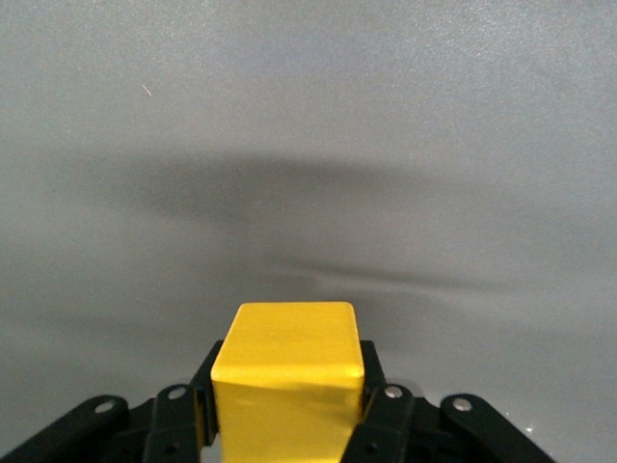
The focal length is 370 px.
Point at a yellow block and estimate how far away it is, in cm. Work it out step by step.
Position in the image: (287, 373)
Opposite edges: (213, 383), (363, 381)
Apparent size = sqrt((363 - 213)**2 + (383 - 381)**2) = 150 px
Physical size ~ 4.8 cm
Distance = focal length * physical size / apparent size = 370 * 4.8 / 150 = 11.8 cm
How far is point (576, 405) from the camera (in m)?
0.208
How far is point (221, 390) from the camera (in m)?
0.119
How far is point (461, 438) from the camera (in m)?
0.099
